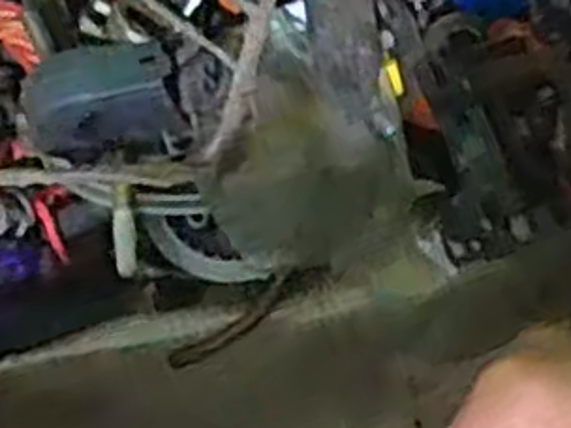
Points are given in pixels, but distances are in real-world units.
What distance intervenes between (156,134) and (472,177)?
6.69 inches

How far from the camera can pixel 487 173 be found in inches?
24.21

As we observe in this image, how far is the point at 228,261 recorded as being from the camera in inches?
24.84

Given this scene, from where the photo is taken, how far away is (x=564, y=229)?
60.5 cm

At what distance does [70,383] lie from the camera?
2.214 feet

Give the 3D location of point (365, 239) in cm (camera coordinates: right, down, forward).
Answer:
(4.3, 1.3, 60.3)

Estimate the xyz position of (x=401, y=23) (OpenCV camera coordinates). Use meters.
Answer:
(0.065, -0.108, 0.633)

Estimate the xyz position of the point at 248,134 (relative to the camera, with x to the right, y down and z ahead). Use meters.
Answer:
(-0.018, -0.041, 0.590)

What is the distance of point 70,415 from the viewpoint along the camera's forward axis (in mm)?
688

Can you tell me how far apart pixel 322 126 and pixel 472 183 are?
91 mm

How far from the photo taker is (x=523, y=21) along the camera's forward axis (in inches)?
26.02

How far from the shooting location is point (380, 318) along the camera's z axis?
633mm

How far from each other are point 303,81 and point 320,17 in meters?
0.035

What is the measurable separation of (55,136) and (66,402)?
17.0 centimetres

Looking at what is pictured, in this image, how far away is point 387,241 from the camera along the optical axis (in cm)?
60.5

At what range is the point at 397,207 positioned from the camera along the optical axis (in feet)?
1.960

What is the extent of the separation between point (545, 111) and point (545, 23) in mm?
57
